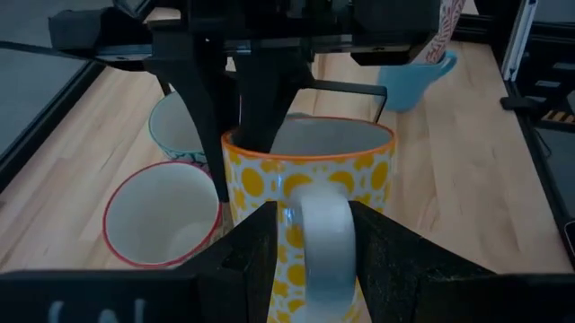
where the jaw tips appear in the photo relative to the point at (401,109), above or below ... below
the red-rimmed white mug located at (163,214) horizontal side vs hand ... left
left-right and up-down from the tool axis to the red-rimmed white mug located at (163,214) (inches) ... 5.0 to the left, 3.1 down
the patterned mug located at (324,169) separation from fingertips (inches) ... 0.7
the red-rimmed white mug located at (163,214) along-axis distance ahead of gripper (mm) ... 136
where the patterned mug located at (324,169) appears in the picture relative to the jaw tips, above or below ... above
